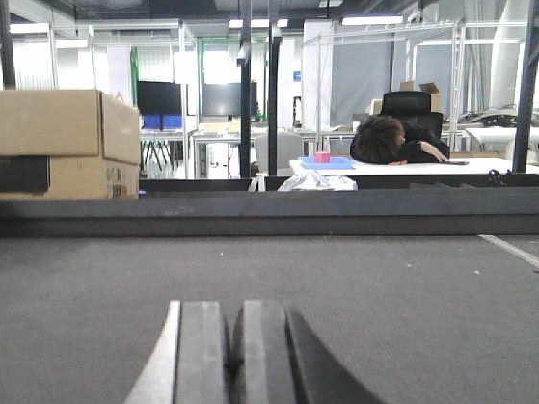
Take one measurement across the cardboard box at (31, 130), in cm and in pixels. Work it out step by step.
Real size ≈ 20.7 cm
Opposite edges: (31, 91), (31, 198)
Size in pixels = 198 − 91 = 107 px
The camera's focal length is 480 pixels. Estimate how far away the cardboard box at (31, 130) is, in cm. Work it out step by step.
Distance = focal length × real size / size in pixels = 480 × 20.7 / 107 = 92.9 cm
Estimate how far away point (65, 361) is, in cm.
48.7
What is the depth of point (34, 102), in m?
0.923
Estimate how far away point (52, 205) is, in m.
0.926
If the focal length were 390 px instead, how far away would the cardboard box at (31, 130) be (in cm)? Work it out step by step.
Distance = focal length × real size / size in pixels = 390 × 20.7 / 107 = 75.4 cm
